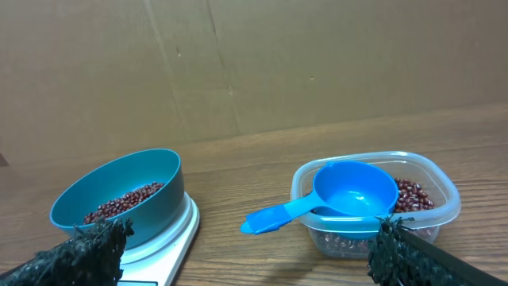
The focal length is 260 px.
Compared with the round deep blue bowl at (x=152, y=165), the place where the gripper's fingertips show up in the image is lower.
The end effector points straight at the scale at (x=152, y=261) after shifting 12.2 centimetres left and 19.1 centimetres down.
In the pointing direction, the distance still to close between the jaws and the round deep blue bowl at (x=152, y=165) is 29.3 centimetres.
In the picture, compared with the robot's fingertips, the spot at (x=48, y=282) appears lower.
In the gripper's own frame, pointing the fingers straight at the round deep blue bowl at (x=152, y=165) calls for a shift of 16.4 centimetres left and 13.9 centimetres down.
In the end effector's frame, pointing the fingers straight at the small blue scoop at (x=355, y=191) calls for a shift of 12.6 centimetres right and 11.6 centimetres down.
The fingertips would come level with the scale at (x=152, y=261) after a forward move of 15.0 centimetres.
